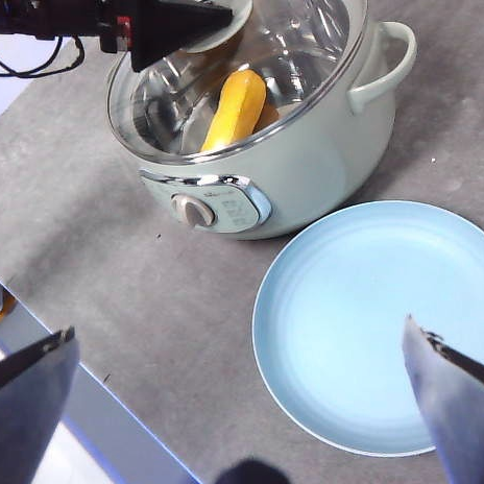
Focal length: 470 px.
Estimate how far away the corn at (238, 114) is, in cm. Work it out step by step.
True size: about 4.2 cm
Edges: (217, 107), (258, 122)
Size in pixels = sqrt((258 - 217)^2 + (122 - 107)^2) = 44 px
Depth = focal length * true size / size in pixels = 470 * 4.2 / 44 = 44.9 cm
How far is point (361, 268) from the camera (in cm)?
39.5
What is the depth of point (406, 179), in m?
0.43
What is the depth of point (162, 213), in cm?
53.2
